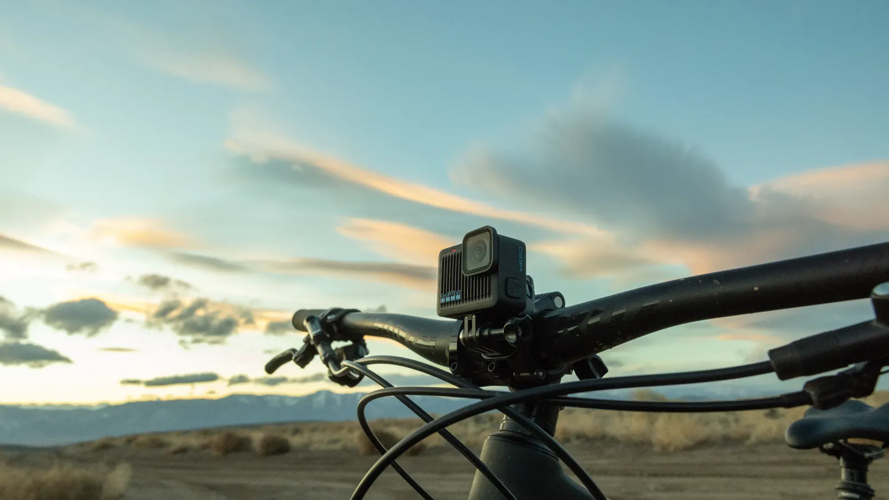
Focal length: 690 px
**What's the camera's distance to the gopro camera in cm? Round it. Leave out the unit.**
46

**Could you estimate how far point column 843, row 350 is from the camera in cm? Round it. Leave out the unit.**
33

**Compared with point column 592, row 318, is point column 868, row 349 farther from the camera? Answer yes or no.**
No.

